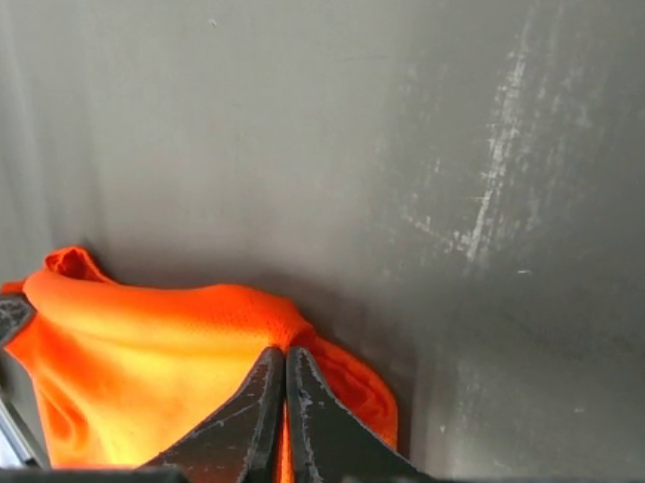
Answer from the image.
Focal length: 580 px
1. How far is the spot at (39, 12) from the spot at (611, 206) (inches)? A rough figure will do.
9
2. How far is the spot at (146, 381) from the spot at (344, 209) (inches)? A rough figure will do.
5
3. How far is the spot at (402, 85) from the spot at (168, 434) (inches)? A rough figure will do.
7
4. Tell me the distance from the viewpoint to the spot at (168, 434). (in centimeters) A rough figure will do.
22
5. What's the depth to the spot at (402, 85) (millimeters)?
119
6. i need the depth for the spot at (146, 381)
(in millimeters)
226
